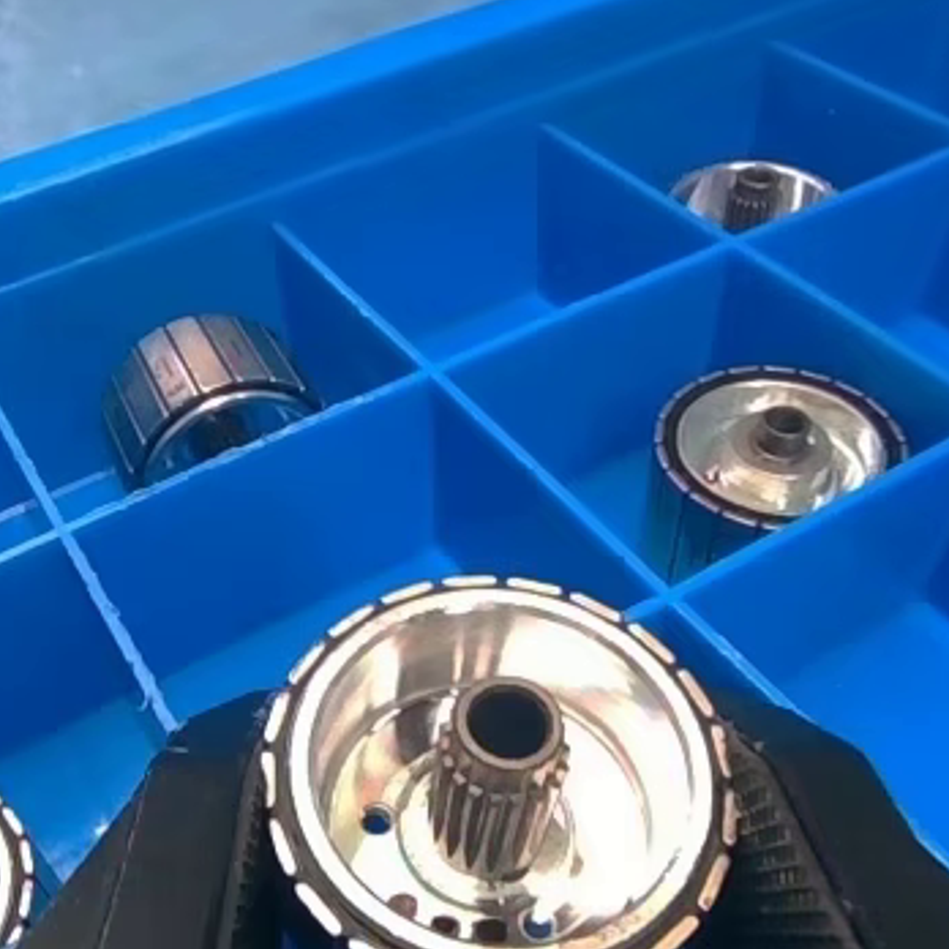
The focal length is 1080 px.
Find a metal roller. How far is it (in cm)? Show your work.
Position in the image: (500, 778)
Opposite edges: (275, 850), (729, 789)
Size in pixels = √((729 − 275)² + (850 − 789)²) = 458 px
Physical size ≈ 3.3 cm
Depth = focal length × physical size ÷ size in pixels = 1080 × 3.3 ÷ 458 = 7.8 cm
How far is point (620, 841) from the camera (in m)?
0.080
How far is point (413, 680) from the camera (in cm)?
8.8
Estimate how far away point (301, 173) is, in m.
0.169
